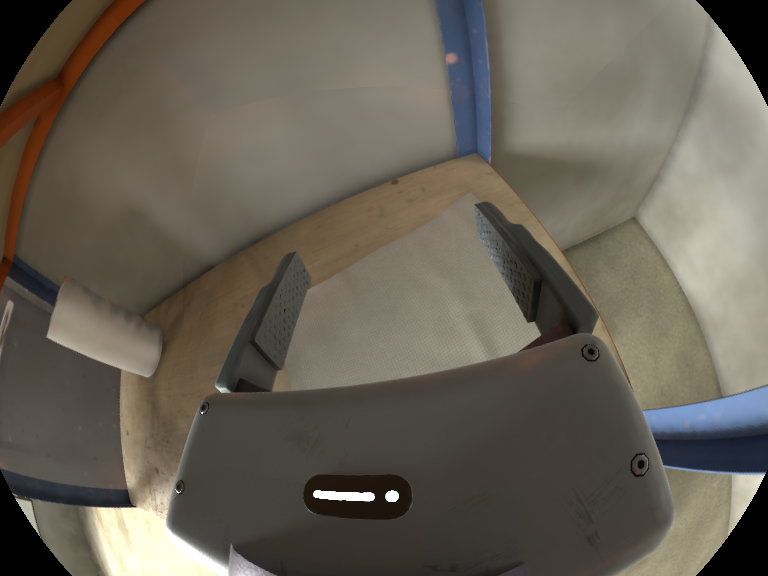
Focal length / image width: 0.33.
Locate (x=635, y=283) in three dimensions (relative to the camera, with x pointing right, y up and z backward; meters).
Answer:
(0.930, 0.017, -0.620)

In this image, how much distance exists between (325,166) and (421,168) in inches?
5.67

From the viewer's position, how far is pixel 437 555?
2.1 centimetres

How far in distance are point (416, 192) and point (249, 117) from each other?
0.237 metres

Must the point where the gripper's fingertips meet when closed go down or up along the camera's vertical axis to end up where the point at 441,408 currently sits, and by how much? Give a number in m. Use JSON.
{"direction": "down", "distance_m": 0.047}

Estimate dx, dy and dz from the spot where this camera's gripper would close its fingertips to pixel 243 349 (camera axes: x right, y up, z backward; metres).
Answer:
(-0.057, -0.050, 0.055)

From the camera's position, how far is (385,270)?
0.288 metres

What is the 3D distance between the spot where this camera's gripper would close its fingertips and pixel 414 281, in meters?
0.133

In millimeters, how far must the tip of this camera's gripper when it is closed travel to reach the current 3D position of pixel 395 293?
132

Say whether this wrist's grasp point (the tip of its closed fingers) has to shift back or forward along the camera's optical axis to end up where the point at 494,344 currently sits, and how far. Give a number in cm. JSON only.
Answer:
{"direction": "forward", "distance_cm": 7.7}

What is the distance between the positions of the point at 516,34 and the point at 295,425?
1.387ft

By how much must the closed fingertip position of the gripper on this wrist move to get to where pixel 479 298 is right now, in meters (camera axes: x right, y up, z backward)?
(0.094, -0.036, -0.101)

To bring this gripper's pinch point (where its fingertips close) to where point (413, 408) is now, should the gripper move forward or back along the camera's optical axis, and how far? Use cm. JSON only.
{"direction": "back", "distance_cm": 10.2}

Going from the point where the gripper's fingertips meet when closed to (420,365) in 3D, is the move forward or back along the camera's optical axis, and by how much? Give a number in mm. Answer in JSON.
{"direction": "forward", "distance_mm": 88}

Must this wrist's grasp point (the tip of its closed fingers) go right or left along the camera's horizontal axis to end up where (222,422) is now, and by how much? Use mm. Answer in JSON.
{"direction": "left", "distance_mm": 42}

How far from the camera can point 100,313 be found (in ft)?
0.745

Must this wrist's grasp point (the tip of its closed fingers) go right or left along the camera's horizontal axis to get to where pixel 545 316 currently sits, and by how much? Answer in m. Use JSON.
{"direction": "right", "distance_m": 0.054}

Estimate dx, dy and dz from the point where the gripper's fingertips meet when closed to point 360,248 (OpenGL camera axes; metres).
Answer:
(-0.030, 0.023, -0.168)

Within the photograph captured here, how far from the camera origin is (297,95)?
217mm

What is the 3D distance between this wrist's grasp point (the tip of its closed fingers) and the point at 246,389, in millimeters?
104
